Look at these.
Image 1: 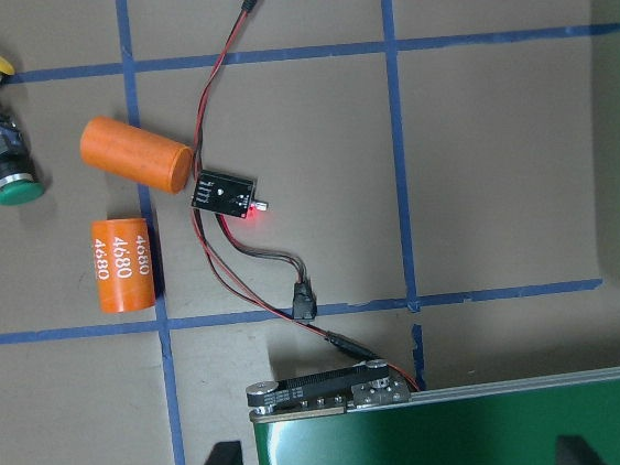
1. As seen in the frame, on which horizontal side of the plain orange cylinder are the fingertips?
Right.
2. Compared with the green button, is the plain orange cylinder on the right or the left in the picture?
Right.
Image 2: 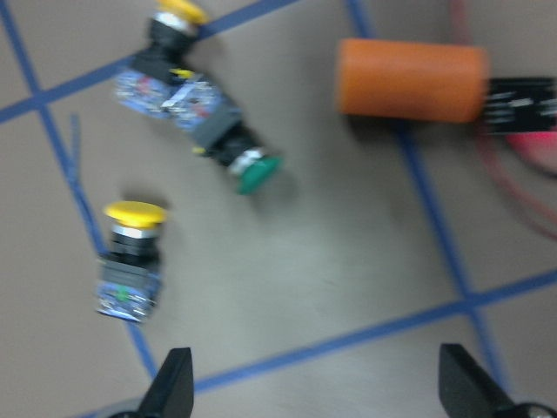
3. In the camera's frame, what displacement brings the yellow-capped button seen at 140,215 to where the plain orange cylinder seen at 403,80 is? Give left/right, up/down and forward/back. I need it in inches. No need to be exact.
7 inches to the right / 3 inches up / 2 inches back.
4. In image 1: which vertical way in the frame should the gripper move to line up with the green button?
Up.
